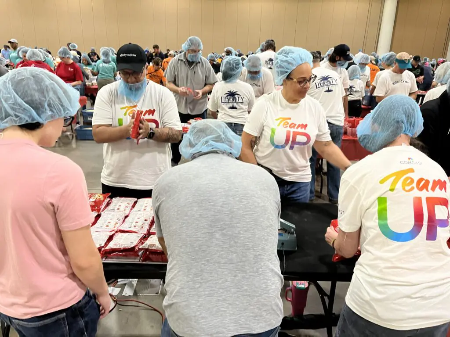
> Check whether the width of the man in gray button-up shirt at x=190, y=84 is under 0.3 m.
No.
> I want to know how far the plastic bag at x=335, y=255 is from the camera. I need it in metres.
1.80
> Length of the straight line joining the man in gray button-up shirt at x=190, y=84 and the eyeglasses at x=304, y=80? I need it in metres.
1.97
